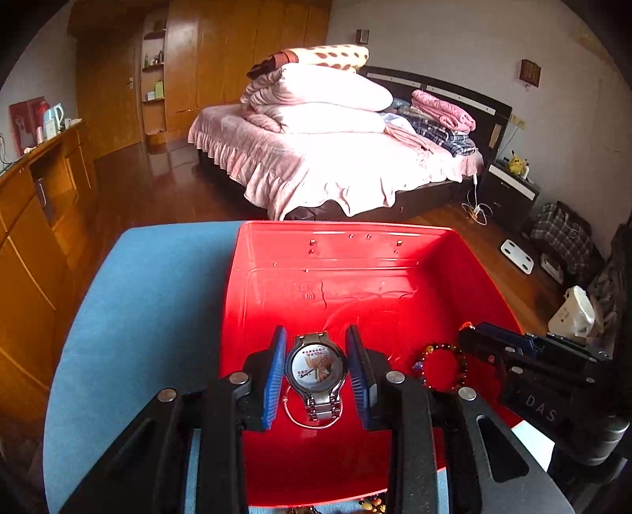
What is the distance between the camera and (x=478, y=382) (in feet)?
0.609

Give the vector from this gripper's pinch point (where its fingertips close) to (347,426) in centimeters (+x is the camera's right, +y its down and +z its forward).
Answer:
(2.4, 8.7, 2.9)

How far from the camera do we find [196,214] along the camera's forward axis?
1.259 meters

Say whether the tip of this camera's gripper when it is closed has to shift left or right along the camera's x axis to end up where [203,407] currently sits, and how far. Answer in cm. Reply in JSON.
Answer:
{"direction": "left", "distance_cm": 3.4}

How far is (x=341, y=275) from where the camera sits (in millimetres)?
274

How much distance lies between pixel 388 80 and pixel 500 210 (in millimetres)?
1885

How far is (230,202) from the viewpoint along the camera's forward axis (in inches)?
54.32

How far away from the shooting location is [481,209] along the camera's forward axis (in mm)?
1580

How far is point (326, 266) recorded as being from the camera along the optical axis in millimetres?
275

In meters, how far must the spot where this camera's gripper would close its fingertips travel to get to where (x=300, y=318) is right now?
0.102

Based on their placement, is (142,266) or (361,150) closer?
(142,266)

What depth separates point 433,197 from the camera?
136.8cm

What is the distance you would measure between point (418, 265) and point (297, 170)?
1.968 ft

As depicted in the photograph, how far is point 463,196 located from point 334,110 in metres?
1.389

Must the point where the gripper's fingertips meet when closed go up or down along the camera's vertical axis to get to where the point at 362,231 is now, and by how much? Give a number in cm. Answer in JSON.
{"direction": "up", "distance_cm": 7.4}

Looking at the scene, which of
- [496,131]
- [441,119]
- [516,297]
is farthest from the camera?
[496,131]

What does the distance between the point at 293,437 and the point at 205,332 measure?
122mm

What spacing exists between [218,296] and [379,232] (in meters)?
0.182

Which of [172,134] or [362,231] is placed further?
[172,134]

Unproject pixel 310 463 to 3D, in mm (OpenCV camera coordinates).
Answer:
(-4, 142, 135)

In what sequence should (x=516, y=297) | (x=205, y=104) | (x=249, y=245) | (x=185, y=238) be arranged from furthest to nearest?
1. (x=205, y=104)
2. (x=516, y=297)
3. (x=185, y=238)
4. (x=249, y=245)

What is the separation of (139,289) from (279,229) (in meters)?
0.179

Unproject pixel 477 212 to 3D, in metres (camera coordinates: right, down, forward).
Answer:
(1.274, -0.445, 1.568)

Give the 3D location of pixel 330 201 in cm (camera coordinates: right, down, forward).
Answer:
(5.3, -24.6, 86.2)

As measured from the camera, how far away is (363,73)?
2.241 m

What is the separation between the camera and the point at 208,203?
135.5 cm
